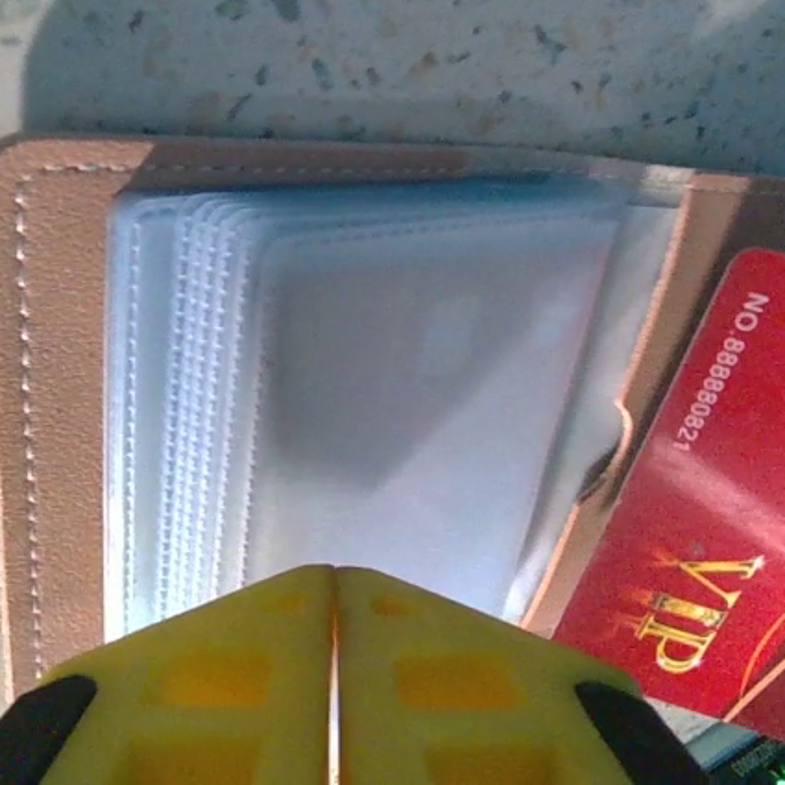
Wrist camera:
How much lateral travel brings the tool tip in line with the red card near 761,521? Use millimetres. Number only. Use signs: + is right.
71

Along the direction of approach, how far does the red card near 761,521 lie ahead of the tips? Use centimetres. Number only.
2.6

